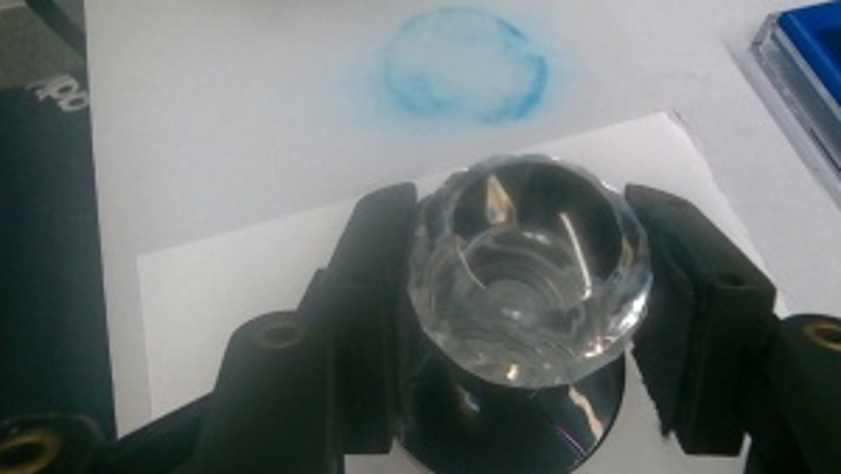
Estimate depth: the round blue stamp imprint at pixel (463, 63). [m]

0.183 meters

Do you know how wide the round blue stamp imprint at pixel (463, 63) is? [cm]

4.8 centimeters

